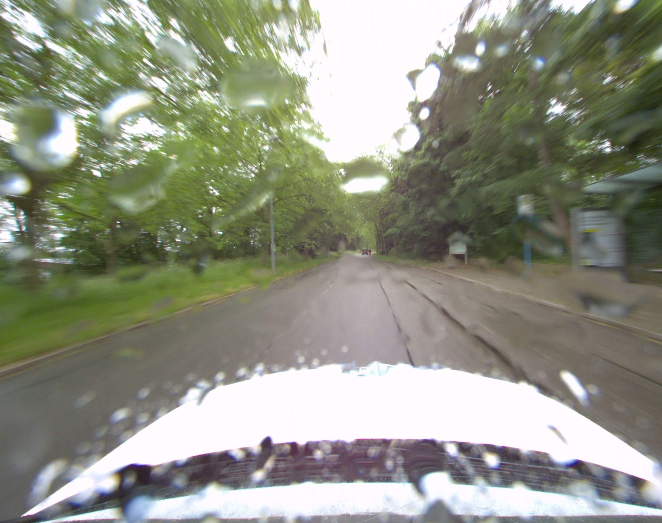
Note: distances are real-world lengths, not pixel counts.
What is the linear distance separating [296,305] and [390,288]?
462 centimetres

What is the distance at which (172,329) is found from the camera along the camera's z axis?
7104 millimetres

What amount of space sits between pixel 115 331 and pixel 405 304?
6657 mm

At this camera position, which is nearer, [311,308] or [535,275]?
[311,308]

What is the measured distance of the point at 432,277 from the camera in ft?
51.8

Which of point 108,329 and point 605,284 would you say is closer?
point 108,329

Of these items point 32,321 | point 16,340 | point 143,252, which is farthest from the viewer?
point 143,252

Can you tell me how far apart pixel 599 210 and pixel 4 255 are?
35874mm

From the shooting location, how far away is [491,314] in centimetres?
677

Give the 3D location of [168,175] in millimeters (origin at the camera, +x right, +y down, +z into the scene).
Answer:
(-6471, -3440, 13290)

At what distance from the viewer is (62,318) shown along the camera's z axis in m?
7.34

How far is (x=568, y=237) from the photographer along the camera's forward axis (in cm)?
1094

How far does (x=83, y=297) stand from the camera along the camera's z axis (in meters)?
9.90

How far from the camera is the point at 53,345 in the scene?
19.2ft

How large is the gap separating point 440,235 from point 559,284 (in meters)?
13.9

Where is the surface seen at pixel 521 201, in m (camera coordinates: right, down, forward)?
(7.59, -2.33, 11.53)

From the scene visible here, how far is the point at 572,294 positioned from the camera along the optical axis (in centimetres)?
775

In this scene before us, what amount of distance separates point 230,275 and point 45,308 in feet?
33.0

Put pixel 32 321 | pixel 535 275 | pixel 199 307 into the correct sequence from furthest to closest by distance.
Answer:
1. pixel 535 275
2. pixel 199 307
3. pixel 32 321

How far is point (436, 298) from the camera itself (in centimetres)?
949

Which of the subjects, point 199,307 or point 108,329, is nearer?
point 108,329

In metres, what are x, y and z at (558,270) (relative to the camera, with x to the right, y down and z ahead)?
(8.74, 0.34, 11.08)

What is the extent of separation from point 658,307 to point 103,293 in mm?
14389
